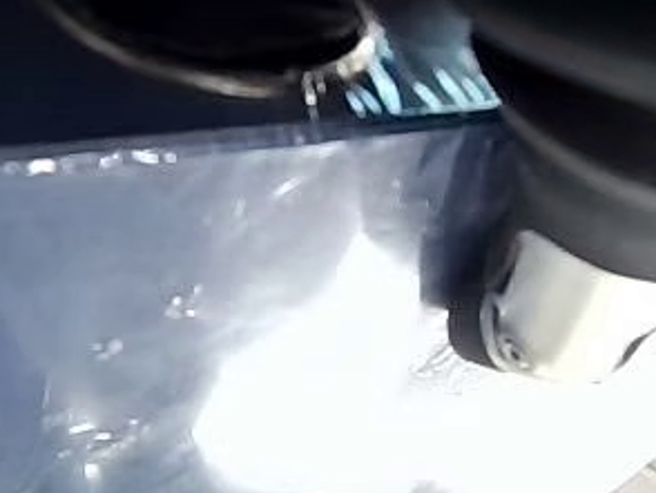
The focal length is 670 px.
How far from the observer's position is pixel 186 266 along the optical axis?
0.226ft

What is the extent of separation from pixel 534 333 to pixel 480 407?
0.150 ft

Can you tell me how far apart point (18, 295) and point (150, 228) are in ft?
0.045

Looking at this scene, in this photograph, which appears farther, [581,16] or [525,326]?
[525,326]

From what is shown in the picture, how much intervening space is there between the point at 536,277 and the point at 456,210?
0.040 ft

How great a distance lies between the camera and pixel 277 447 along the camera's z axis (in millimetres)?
105

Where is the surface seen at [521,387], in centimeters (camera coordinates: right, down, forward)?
(3.6, 2.6, 13.0)

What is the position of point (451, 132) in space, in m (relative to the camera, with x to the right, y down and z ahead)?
(0.013, -0.012, 0.073)

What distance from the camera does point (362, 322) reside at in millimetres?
90

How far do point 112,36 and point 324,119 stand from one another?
0.022m

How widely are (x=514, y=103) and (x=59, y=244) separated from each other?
1.75 inches

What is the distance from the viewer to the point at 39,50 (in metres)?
0.059

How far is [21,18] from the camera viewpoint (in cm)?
6.1

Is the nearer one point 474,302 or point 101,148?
point 101,148

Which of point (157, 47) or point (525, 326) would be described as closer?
point (157, 47)

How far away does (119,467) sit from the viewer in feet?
0.294

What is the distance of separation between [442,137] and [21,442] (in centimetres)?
5.9

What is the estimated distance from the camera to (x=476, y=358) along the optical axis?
111 millimetres

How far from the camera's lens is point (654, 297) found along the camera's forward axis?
0.256 ft

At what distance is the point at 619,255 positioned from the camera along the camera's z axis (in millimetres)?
72

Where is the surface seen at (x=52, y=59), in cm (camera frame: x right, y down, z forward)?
(-2.5, -1.7, 5.9)
